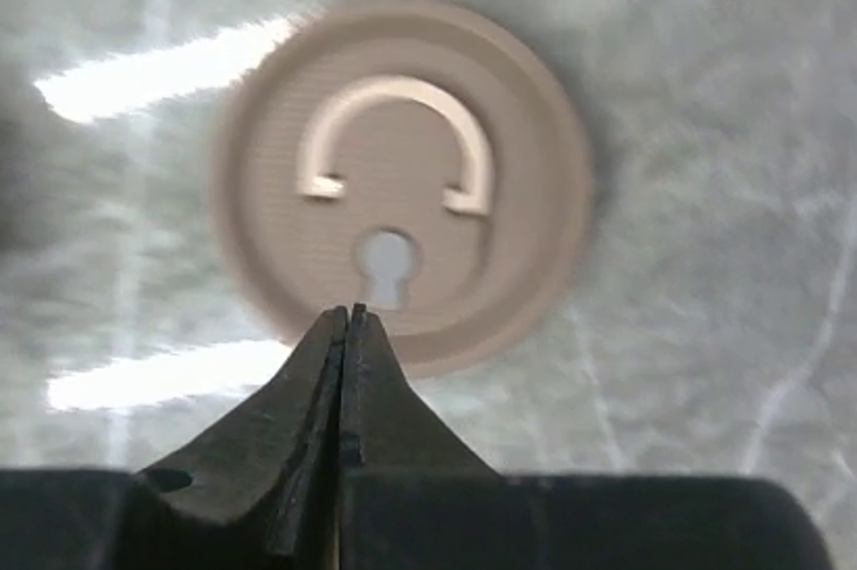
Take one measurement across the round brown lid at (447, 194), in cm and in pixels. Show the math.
Real size ≈ 11.7 cm
Endpoints: (222, 127), (585, 236)
Size in the image = √((585 - 222)² + (236 - 127)²) = 379 px
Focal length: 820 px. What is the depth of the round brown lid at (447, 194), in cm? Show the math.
Distance = focal length × real size / size in the image = 820 × 11.7 / 379 = 25.3 cm
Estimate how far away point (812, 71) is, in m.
0.239
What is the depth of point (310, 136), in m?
0.260
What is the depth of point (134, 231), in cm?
28.5
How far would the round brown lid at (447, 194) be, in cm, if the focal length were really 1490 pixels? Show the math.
Distance = focal length × real size / size in the image = 1490 × 11.7 / 379 = 46.0 cm
